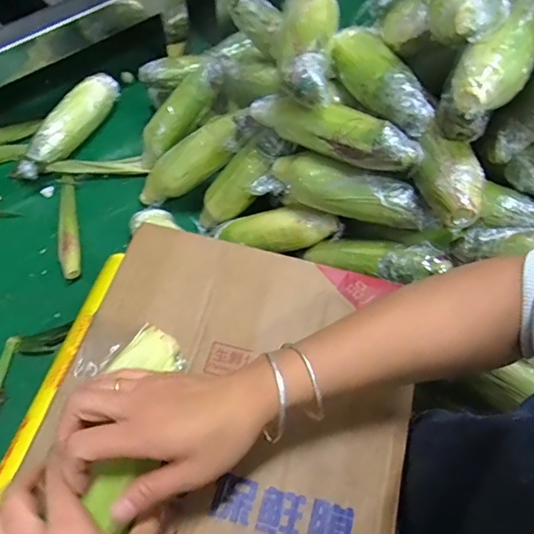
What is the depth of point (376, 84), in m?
0.517
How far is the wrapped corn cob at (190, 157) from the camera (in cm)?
68.8
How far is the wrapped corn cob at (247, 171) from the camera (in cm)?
66.8
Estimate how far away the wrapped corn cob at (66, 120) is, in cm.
80.3
